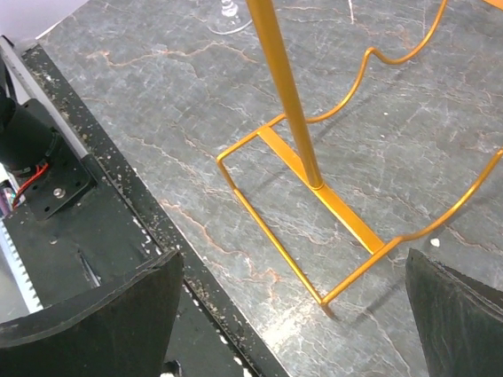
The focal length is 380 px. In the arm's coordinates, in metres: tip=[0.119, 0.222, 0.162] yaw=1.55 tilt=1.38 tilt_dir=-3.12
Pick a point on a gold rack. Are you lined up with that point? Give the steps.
Gold rack: at (307, 175)
Where the gripper would land, going straight down: (345, 334)
Offset right in the picture ≈ -0.013 m
Offset up in the picture ≈ 0.099 m
Picture right, in the arm's axes = (cos(yaw), sin(yaw)) = (cos(1.55), sin(1.55)) = (0.021, 1.000)
Picture up, in the arm's axes = (-sin(yaw), cos(yaw)) = (-1.000, 0.021)
Move = offset right × picture right + offset up × picture up = -0.013 × (0.021, 1.000) + 0.099 × (-1.000, 0.021) = (-0.099, -0.011) m
Target = tip + move = (0.119, 0.222) + (-0.099, -0.011) = (0.020, 0.211) m
Distance to move = √((-0.099)² + (-0.011)²) = 0.100 m
Lined up (within 0.02 m)? 0.100 ≥ 0.02, so no
